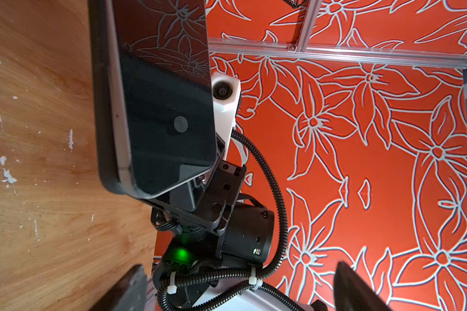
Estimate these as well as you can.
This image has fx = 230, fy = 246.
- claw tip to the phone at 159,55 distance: 9.9cm.
